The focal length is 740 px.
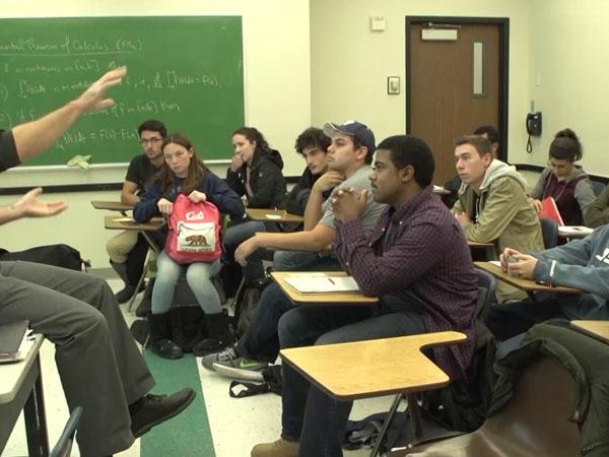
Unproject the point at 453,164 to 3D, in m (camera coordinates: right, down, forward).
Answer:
(1.44, -0.63, 7.14)

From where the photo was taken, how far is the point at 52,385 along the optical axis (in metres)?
3.70

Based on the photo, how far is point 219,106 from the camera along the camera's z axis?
6.07 metres

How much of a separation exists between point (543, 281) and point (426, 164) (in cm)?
65

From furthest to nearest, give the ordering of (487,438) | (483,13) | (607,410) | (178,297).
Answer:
(483,13), (178,297), (487,438), (607,410)

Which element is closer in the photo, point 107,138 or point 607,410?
point 607,410

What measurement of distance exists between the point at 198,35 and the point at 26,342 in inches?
174

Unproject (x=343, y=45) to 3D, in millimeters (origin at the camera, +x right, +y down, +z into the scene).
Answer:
(352, -1643, 6632)

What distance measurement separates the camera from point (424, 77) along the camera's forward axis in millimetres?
6943

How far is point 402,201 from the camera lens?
2.62 meters

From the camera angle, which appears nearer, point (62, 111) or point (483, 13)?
point (62, 111)

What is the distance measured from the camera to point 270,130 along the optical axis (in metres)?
6.14

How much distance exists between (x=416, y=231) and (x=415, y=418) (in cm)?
62

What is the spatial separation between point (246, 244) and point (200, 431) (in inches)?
31.6

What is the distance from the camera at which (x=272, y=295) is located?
3.30m

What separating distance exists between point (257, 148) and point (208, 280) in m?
1.53

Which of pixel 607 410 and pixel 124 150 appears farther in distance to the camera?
pixel 124 150

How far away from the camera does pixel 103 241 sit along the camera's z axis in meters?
6.13

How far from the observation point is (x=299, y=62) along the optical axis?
6.10 meters

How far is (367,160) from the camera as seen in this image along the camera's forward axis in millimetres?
3433

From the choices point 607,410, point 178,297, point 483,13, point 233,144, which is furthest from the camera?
point 483,13

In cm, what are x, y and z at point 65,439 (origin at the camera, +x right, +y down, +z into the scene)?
(-40, 36, 127)

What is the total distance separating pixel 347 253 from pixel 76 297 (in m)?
0.93
